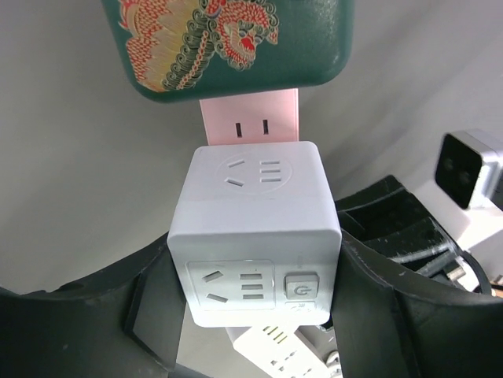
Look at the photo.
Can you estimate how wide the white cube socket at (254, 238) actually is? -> around 0.058 metres
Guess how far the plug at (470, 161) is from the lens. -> around 0.190 metres
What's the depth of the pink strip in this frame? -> around 0.140 metres
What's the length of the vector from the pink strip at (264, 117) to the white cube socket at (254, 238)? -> around 0.061 metres
